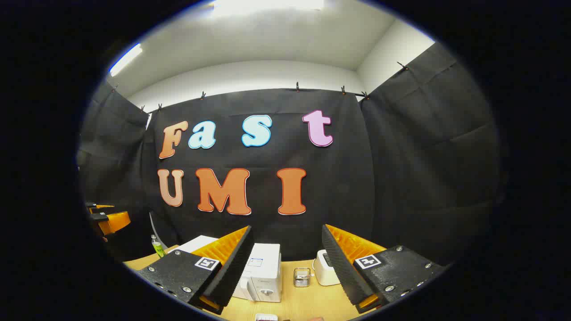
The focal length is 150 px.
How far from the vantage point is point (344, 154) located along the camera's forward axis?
82.0cm

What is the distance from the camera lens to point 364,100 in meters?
0.924

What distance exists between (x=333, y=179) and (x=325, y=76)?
5.419 ft

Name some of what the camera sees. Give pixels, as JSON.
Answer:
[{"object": "microwave", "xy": [263, 272]}]

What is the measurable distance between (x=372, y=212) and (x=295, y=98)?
1.009 metres

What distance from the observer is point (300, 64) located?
156.2cm

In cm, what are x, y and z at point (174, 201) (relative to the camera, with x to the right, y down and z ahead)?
(-76.6, 29.2, 70.8)

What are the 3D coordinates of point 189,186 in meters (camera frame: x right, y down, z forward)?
(-0.609, 0.158, 0.732)

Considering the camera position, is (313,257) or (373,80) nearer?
(313,257)

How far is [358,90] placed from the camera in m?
1.533

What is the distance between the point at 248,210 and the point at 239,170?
0.254 metres

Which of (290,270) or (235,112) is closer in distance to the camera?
(290,270)

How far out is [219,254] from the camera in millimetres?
87

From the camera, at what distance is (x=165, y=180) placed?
72.4cm

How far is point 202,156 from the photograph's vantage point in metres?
0.768

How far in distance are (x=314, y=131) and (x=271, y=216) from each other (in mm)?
614

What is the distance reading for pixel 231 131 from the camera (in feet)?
2.638
